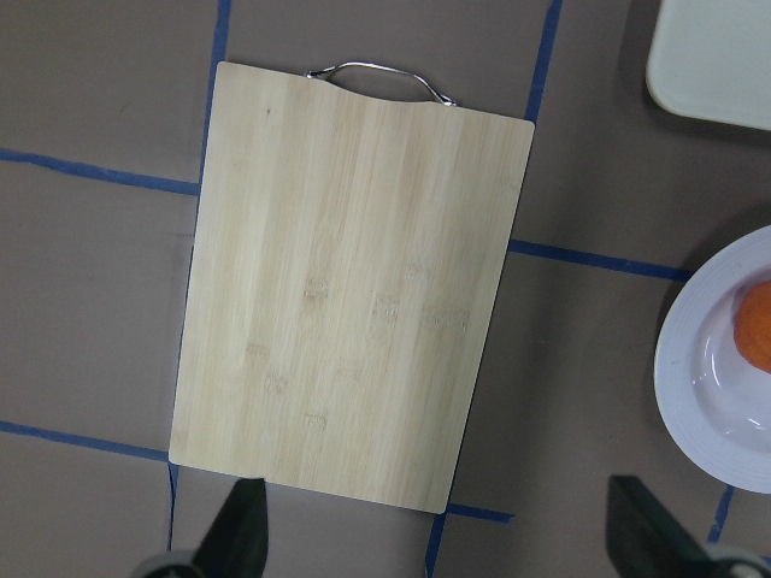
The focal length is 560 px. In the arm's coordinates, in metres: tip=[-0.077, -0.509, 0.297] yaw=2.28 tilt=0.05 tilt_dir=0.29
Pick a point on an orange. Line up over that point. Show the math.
Orange: at (753, 318)
Going straight down, the gripper lands at: (414, 305)
Error right in the image ≈ 0.247 m
Error up in the image ≈ -0.008 m
Image right, in the arm's axes = (cos(yaw), sin(yaw)) = (cos(2.28), sin(2.28)) = (-0.651, 0.759)
Image up, in the arm's axes = (-sin(yaw), cos(yaw)) = (-0.759, -0.651)
Move = error right · image right + error up · image up = 0.247 · (-0.651, 0.759) + (-0.008) · (-0.759, -0.651) = (-0.155, 0.193) m
Target = tip + move = (-0.077, -0.509) + (-0.155, 0.193) = (-0.232, -0.316) m
Distance to move = √((-0.155)² + 0.193²) = 0.248 m
Lined up already (within 0.02 m)? 0.248 ≥ 0.02, so no
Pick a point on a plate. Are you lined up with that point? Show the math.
Plate: at (713, 397)
Going straight down, the gripper lands at: (414, 305)
Error right in the image ≈ 0.242 m
Error up in the image ≈ -0.081 m
Image right, in the arm's axes = (cos(yaw), sin(yaw)) = (cos(2.28), sin(2.28)) = (-0.651, 0.759)
Image up, in the arm's axes = (-sin(yaw), cos(yaw)) = (-0.759, -0.651)
Move = error right · image right + error up · image up = 0.242 · (-0.651, 0.759) + (-0.081) · (-0.759, -0.651) = (-0.096, 0.236) m
Target = tip + move = (-0.077, -0.509) + (-0.096, 0.236) = (-0.173, -0.273) m
Distance to move = √((-0.096)² + 0.236²) = 0.255 m
Lined up (within 0.02 m)? 0.255 ≥ 0.02, so no
